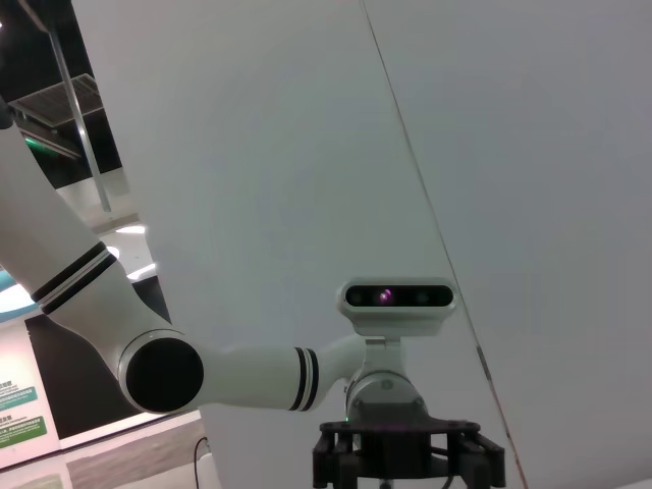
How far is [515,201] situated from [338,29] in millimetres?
333

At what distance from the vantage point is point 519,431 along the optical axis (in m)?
0.80

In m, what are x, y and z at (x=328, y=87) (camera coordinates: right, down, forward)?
(-0.006, -0.218, 0.846)

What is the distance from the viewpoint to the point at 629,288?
0.78 m

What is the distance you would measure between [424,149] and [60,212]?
48.1 cm

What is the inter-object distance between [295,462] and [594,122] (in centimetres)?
58.9

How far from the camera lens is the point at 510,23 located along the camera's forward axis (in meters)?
0.81

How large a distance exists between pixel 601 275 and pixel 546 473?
262mm

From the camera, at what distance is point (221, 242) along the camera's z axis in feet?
2.87

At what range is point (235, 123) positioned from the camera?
874mm

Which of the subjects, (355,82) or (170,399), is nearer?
(170,399)

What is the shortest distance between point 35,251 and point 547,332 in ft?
1.99

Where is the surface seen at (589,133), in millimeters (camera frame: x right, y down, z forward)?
(324, -142, 786)

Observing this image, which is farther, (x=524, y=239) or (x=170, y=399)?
(x=524, y=239)

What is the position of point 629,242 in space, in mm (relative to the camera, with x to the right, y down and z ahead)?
(369, -4, 777)

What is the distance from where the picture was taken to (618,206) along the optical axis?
2.555 feet

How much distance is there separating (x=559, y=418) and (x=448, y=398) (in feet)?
0.46

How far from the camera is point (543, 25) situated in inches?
31.48

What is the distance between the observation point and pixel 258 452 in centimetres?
84.6

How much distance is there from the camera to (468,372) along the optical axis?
0.82 meters
